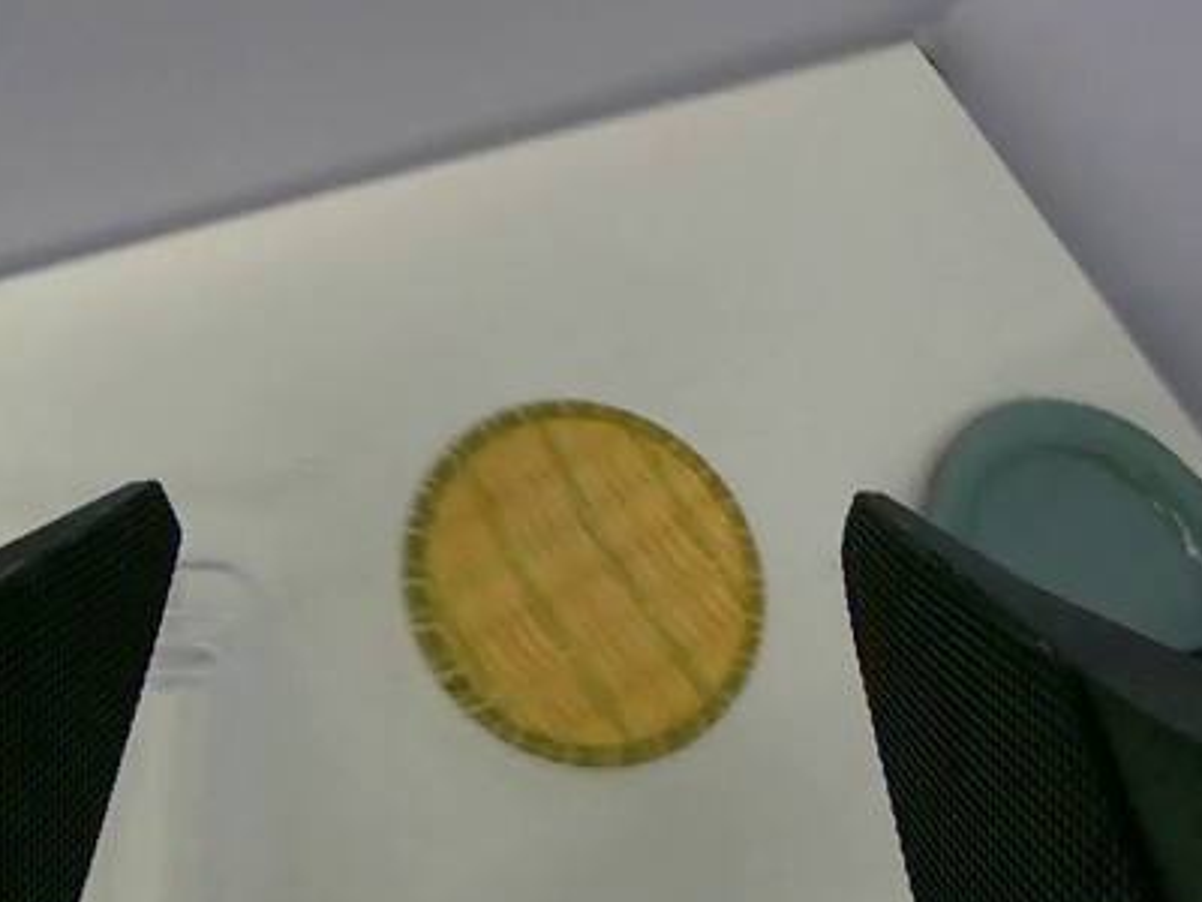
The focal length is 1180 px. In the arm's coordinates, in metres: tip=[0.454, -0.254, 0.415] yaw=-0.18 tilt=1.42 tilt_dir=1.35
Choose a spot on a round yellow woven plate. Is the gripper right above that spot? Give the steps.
Round yellow woven plate: at (584, 560)
Spot straight below the gripper: (278, 882)
Gap right in the image ~ 0.127 m
Gap up in the image ~ 0.148 m
Image right, in the arm's axes = (cos(yaw), sin(yaw)) = (cos(-0.18), sin(-0.18)) = (0.984, -0.179)
Image up, in the arm's axes = (-sin(yaw), cos(yaw)) = (0.179, 0.984)
Move = gap right * image right + gap up * image up = 0.127 * (0.984, -0.179) + 0.148 * (0.179, 0.984) = (0.151, 0.123) m
Goal = tip + move = (0.454, -0.254) + (0.151, 0.123) = (0.605, -0.131) m
Distance to move = sqrt(0.151**2 + 0.123**2) = 0.195 m
Lined up (within 0.02 m)? 0.195 >= 0.02, so no
